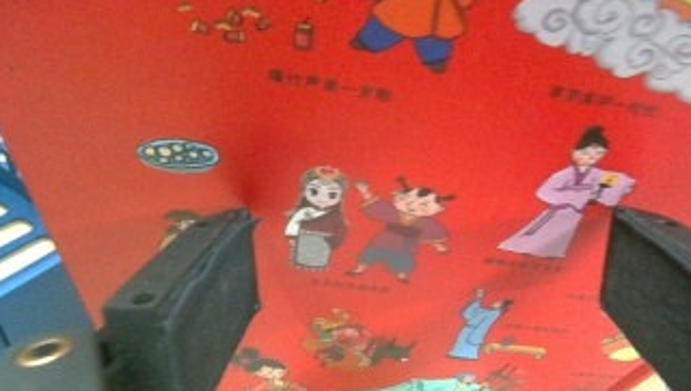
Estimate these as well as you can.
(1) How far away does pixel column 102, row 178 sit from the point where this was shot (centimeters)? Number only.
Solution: 8.6
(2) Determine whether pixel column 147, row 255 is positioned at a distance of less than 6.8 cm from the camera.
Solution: no
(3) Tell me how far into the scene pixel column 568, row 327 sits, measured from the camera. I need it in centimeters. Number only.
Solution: 12.3
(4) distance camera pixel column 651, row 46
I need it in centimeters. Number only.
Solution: 7.3
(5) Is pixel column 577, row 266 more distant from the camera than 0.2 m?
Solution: no
